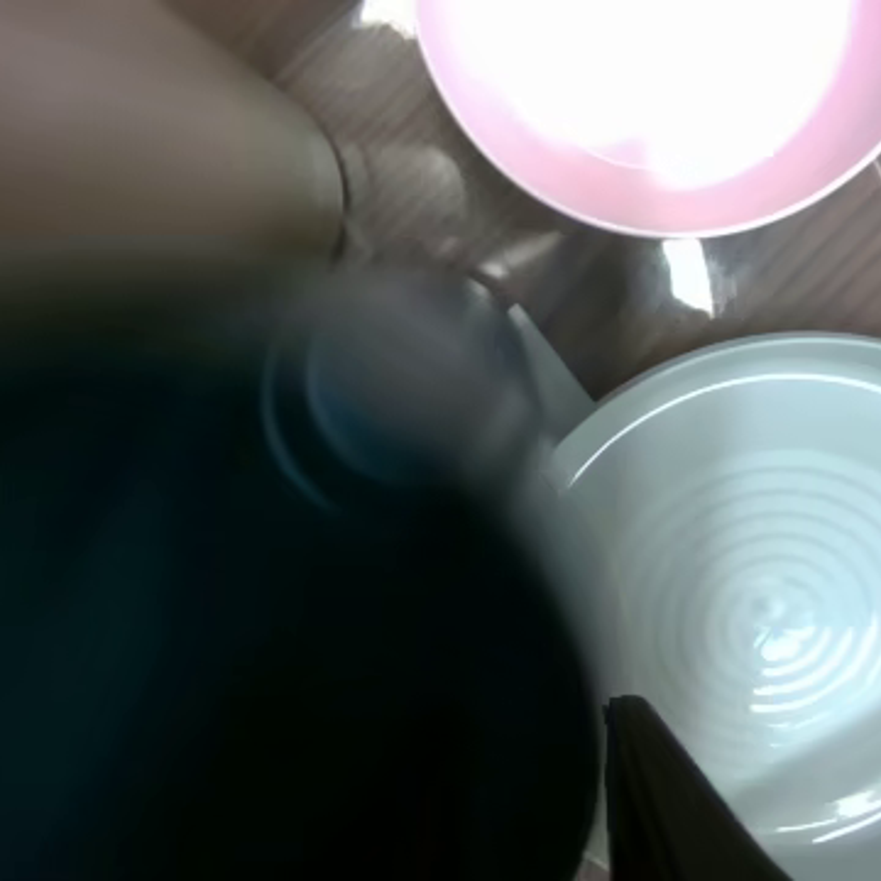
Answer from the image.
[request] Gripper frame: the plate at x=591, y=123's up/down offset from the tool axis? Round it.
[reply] Up 0.06 meters
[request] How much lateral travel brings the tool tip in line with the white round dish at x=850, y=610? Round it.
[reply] Right 0.10 meters
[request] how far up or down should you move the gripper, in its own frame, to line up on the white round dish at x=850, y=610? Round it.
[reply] Down 0.09 meters
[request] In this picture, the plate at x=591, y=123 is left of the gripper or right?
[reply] Right
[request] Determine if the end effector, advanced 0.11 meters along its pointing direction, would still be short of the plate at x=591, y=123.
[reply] Yes
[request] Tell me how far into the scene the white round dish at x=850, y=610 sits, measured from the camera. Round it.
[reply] 0.25 meters
